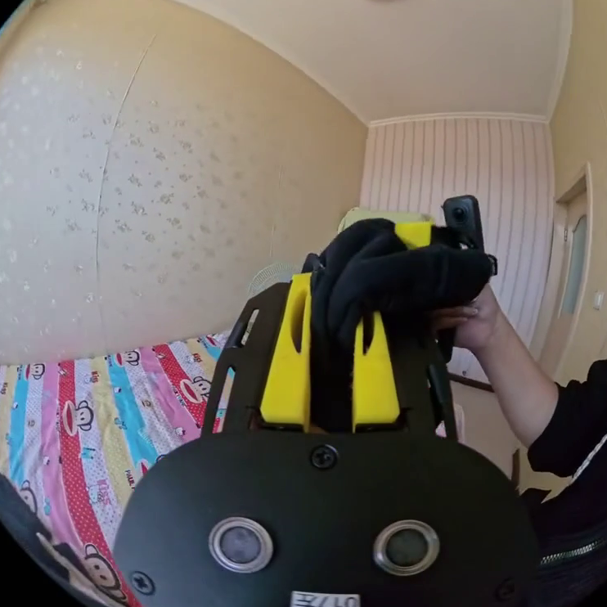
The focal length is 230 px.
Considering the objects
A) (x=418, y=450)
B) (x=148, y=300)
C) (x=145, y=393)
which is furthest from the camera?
(x=148, y=300)

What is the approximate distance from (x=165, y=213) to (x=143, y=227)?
0.192 metres

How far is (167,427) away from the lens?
928mm

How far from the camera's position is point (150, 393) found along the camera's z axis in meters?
1.113

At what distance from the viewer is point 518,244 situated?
172.5 cm

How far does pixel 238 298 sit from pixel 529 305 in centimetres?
300.7

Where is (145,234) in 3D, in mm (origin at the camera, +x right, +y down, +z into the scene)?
(-1132, -449, 1388)

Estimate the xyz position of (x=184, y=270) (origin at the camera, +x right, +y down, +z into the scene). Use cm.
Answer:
(-92.5, -23.5, 166.5)

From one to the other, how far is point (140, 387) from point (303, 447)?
1.501 meters

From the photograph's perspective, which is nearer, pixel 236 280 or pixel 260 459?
pixel 260 459

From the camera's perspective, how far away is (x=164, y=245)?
150.6cm

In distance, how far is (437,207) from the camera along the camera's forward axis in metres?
2.210

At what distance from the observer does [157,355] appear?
4.690ft

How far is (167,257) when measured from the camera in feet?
5.079

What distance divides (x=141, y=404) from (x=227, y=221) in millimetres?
1471

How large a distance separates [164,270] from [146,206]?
47.6cm

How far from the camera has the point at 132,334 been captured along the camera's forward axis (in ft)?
4.795

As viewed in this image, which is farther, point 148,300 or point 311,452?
point 148,300

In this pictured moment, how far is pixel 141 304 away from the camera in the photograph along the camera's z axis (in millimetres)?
1482

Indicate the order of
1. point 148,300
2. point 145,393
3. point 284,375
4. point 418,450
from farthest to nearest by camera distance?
point 148,300 → point 145,393 → point 284,375 → point 418,450

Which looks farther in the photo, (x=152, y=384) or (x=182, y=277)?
(x=182, y=277)

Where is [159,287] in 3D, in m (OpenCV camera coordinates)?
(-1.072, -0.094, 1.556)

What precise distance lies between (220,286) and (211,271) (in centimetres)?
15.6
